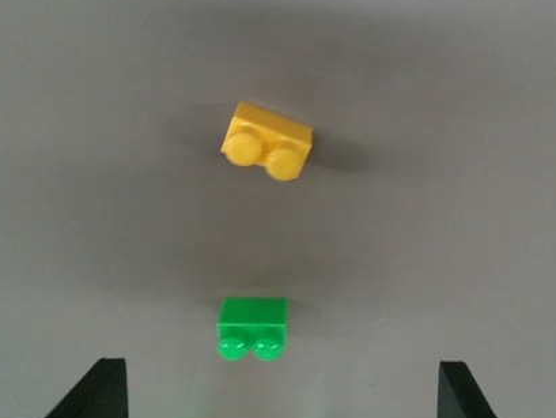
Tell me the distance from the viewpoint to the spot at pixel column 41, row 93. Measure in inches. Looks like 16.8 in.
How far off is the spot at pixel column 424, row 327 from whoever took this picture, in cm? Maybe 52.9 cm.
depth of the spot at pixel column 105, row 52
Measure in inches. The depth is 16.0 in.
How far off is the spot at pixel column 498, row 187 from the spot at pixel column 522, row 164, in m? Roughly 0.028 m.
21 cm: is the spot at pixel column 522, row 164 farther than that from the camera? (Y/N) Y
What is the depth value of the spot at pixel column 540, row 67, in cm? 38.8 cm or so.
